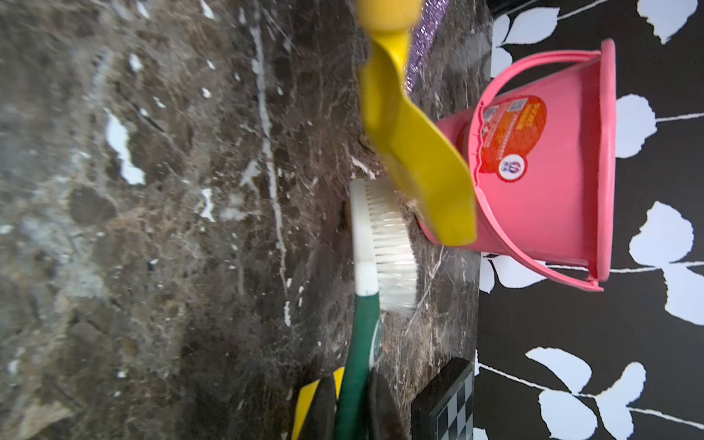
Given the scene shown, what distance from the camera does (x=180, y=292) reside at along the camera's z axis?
0.487 ft

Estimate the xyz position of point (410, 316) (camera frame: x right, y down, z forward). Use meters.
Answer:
(0.074, 0.114, 0.338)

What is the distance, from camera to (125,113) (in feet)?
0.435

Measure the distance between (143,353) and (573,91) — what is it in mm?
347

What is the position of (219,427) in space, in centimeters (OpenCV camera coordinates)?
(-8.3, 12.1, 16.2)

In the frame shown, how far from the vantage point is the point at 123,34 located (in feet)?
0.437

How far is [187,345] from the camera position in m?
0.150

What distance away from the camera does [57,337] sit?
0.370ft

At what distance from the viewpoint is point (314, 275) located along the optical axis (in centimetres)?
22.1

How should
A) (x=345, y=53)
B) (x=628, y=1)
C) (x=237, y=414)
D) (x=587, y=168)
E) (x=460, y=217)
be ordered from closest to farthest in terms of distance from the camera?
(x=460, y=217) → (x=237, y=414) → (x=587, y=168) → (x=345, y=53) → (x=628, y=1)

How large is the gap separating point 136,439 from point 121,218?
105mm

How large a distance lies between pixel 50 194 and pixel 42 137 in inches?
0.86

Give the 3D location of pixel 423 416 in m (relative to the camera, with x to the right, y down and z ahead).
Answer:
(0.088, 0.226, 0.326)

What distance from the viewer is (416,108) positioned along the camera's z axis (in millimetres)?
84

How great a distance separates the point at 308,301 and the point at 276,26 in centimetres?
19.2

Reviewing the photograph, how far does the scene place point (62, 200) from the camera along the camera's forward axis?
0.116 metres

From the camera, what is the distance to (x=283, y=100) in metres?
0.201

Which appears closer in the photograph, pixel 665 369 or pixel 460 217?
pixel 460 217

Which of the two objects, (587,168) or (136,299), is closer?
(136,299)

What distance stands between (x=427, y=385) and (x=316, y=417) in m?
0.363

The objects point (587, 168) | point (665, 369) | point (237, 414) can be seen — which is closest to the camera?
point (237, 414)

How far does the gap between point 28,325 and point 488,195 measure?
31.7 centimetres

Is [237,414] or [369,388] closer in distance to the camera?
[369,388]
